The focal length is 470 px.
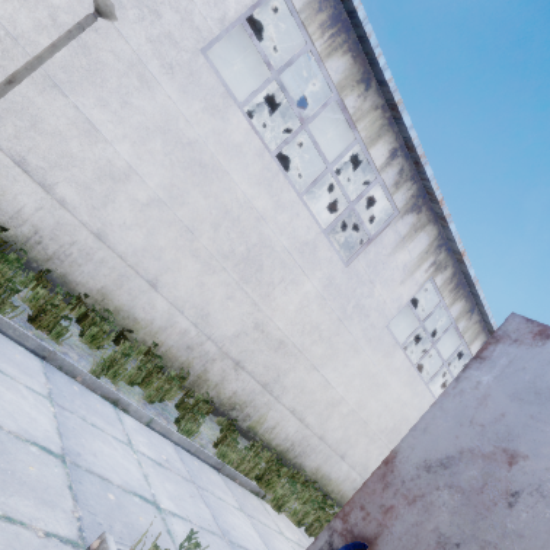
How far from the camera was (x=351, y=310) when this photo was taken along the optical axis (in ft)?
40.4

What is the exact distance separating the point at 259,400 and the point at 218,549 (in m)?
7.32

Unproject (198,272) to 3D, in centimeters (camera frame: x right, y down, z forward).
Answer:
(-151, 4, 1016)

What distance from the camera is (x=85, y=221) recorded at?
355 inches

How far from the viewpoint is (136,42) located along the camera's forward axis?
8743 millimetres

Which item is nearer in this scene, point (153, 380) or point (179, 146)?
point (153, 380)

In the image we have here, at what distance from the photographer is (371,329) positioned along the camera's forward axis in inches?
505

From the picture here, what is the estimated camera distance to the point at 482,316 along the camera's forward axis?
14965 mm

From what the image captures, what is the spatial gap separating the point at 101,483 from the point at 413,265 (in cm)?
1075

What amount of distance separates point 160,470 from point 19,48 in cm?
667

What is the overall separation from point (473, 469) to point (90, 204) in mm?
8795

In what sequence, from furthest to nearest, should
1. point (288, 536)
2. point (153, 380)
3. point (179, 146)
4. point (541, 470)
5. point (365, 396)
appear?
1. point (365, 396)
2. point (179, 146)
3. point (153, 380)
4. point (288, 536)
5. point (541, 470)

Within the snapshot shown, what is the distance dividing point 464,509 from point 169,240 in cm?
905

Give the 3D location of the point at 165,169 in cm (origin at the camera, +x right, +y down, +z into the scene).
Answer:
(-194, -186, 939)

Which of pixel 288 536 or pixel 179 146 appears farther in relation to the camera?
pixel 179 146

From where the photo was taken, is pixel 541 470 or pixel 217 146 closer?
pixel 541 470

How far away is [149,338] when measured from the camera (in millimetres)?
10016

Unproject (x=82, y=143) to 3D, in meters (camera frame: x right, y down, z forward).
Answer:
(-3.12, -2.10, 8.72)

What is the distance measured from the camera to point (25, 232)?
28.4 feet

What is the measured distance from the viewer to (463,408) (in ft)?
4.40

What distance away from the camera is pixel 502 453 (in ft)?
3.84

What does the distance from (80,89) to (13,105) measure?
1.01 metres

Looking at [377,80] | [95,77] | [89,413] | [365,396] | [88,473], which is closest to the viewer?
[88,473]
